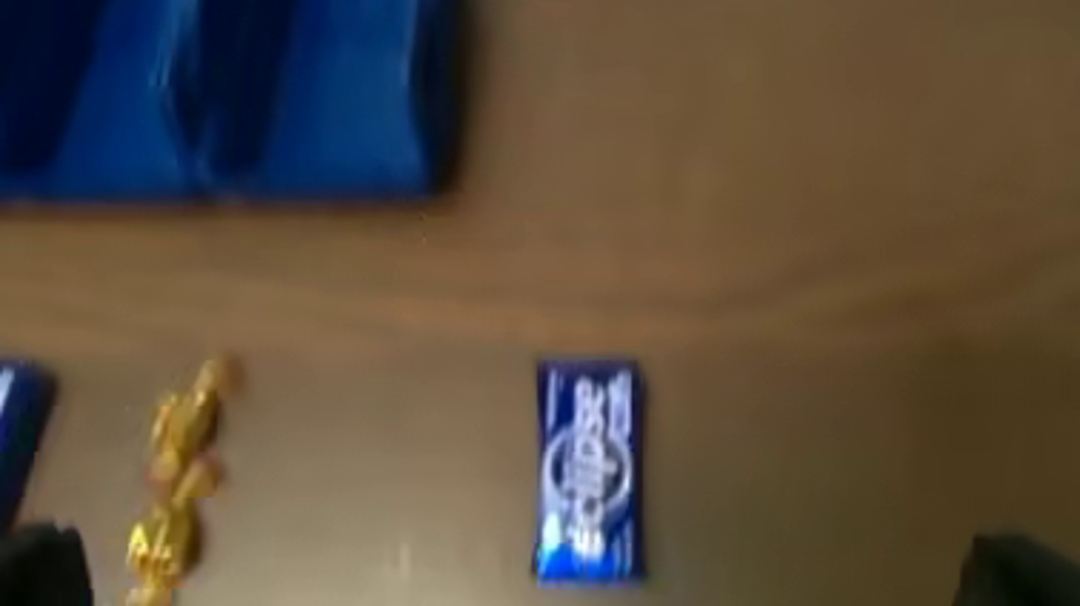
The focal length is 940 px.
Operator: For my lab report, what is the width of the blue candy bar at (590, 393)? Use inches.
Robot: Approximately 1.3 inches.
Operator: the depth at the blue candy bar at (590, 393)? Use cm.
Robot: Approximately 33.9 centimeters.
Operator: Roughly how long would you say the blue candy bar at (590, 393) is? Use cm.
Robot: Approximately 7.6 centimeters.
